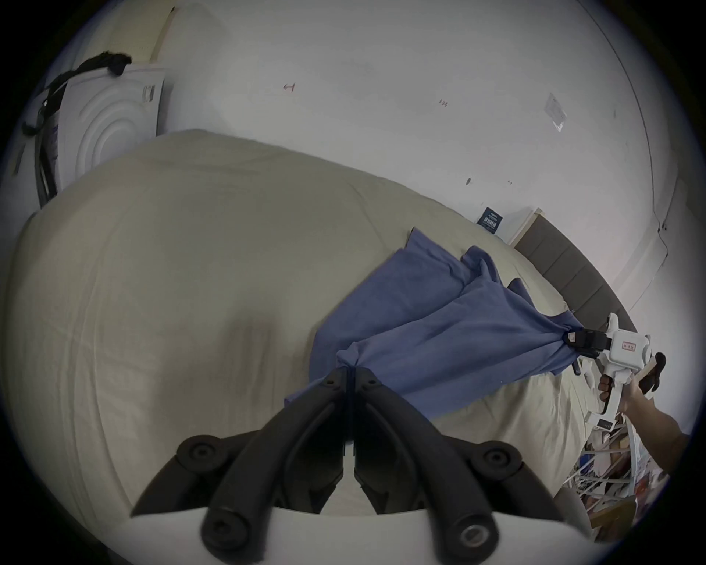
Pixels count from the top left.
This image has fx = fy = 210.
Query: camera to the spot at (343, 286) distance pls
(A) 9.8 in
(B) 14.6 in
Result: (A) 9.8 in
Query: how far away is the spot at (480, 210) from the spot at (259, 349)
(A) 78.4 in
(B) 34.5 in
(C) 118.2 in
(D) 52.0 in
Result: (D) 52.0 in
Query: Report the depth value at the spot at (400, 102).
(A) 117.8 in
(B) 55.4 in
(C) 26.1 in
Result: (C) 26.1 in
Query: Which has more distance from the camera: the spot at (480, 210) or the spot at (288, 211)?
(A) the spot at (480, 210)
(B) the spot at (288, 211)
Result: (A) the spot at (480, 210)
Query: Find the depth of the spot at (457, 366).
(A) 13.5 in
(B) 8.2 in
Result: (B) 8.2 in
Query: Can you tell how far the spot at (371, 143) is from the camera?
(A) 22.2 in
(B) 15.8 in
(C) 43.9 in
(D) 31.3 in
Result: (D) 31.3 in
